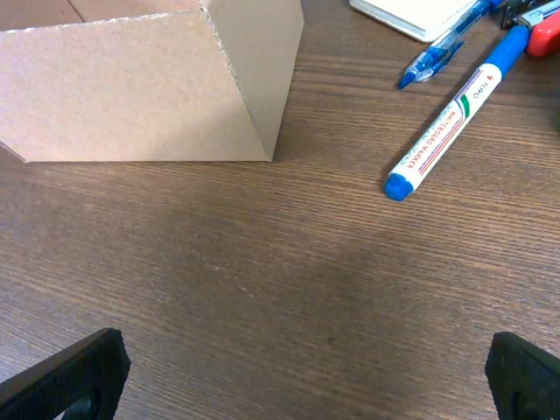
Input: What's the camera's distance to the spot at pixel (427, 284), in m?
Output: Roughly 0.176 meters.
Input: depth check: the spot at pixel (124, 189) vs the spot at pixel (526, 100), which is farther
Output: The spot at pixel (124, 189).
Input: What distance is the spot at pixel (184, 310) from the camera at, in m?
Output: Roughly 0.203 meters.
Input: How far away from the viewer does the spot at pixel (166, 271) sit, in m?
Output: Roughly 0.217 meters.
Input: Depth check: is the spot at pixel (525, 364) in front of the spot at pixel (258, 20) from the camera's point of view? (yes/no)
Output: Yes.
